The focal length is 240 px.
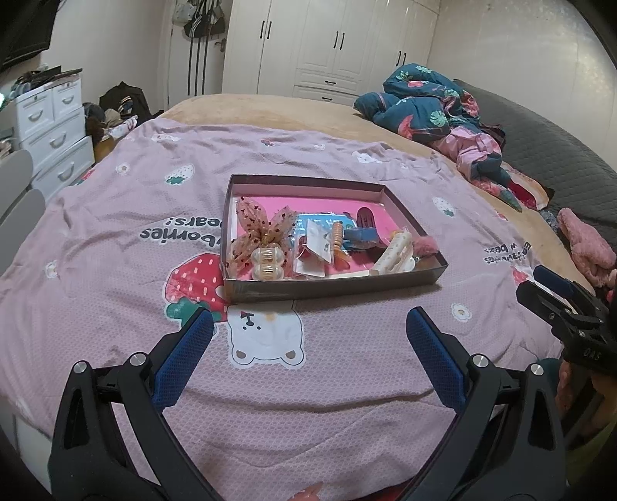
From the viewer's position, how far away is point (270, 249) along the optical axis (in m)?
0.267

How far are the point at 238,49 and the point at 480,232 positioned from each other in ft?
8.796

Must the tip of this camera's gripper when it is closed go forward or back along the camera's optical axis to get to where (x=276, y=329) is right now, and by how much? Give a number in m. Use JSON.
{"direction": "forward", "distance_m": 0.099}

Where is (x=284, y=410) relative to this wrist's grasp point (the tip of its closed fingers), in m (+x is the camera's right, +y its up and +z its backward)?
(-0.020, -0.106, -0.037)

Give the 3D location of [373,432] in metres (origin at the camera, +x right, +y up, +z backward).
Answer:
(0.060, -0.172, -0.162)

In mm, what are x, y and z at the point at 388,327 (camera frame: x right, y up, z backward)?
(92, -94, -250)

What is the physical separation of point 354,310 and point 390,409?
0.396 feet

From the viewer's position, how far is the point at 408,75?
1.124m

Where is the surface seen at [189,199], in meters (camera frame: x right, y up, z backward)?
(-0.193, 0.076, -0.349)

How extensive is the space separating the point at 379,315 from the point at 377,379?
8.2 cm

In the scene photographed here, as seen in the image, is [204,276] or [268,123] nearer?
[204,276]

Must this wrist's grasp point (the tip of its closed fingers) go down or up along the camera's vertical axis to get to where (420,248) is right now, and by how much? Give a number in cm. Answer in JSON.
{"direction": "up", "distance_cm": 3.0}

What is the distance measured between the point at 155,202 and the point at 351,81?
2747 millimetres

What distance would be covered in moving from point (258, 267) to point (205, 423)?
0.167 m

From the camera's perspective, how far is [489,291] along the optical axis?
31.8 cm

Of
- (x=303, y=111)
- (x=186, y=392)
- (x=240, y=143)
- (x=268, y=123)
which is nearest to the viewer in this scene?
(x=186, y=392)

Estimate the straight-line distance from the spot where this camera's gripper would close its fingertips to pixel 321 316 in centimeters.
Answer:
12.8

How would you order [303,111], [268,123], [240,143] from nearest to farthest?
[240,143]
[268,123]
[303,111]

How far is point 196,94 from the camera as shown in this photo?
246.9cm

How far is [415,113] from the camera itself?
3.478 ft

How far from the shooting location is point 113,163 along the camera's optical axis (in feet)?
1.233

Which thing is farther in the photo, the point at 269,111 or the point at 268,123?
the point at 269,111

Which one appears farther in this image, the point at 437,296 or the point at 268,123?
the point at 268,123

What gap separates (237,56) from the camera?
6.019 ft

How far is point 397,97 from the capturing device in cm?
116.8

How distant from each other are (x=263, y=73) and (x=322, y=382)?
275.6 cm

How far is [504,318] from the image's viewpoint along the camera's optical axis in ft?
0.904
